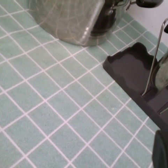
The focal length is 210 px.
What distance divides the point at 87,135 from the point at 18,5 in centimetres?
30.9

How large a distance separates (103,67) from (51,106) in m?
0.154

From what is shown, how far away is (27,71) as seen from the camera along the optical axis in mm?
363

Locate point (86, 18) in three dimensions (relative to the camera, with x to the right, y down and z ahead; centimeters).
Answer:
(0.5, -12.2, 40.2)

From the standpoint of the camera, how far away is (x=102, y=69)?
440mm

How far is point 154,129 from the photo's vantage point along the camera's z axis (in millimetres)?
399

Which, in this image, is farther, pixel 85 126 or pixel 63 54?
pixel 63 54

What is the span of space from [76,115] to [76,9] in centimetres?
18.9

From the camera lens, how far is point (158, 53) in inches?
22.15

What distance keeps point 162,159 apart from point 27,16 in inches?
16.47

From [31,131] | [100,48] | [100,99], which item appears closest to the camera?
[31,131]

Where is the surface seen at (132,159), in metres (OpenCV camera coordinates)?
(0.078, 0.122, 0.342)

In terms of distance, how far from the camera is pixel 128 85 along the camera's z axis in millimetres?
423

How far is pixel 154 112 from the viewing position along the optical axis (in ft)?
1.315

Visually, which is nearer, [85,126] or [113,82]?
[85,126]

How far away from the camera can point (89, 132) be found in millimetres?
340

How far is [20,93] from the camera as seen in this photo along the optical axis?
33.4 cm

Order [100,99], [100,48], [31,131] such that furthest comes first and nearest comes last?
[100,48] > [100,99] > [31,131]

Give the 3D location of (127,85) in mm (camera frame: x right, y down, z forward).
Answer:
(87, 4, 421)

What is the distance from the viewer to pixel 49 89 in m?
0.359

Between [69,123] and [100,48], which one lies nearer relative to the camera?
[69,123]

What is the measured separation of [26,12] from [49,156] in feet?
1.002

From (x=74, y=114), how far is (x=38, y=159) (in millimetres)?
92
